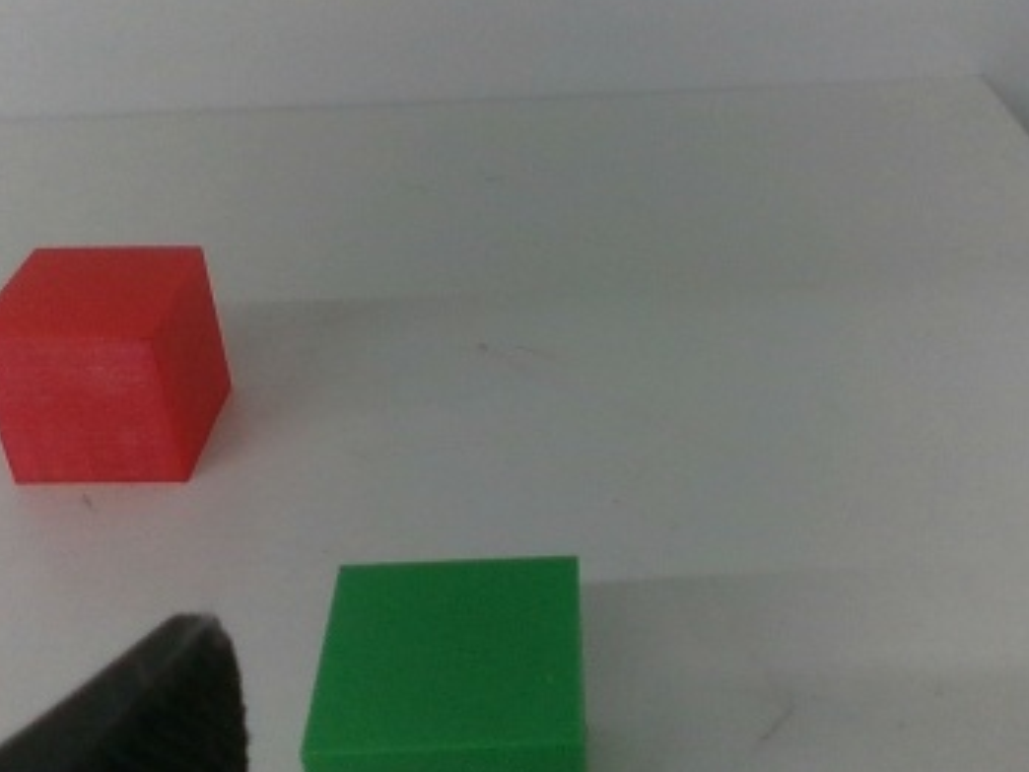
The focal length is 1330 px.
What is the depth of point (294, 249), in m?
0.517
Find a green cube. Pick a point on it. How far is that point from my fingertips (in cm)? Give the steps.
Where the fingertips would meet: at (642, 716), depth ≈ 11.9 cm
Green cube: at (445, 735), depth ≈ 23.4 cm
Forward = object depth - fingertip depth = 23.4 - 11.9 = 11.5 cm
Right of the fingertips ≈ -2.7 cm
Down from the fingertips ≈ 3.4 cm
Distance = sqrt(forward^2 + right^2 + down^2) = sqrt(11.5^2 + (-2.7)^2 + 3.4^2) = 12.3 cm
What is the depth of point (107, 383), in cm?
36.7
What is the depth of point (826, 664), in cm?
30.9
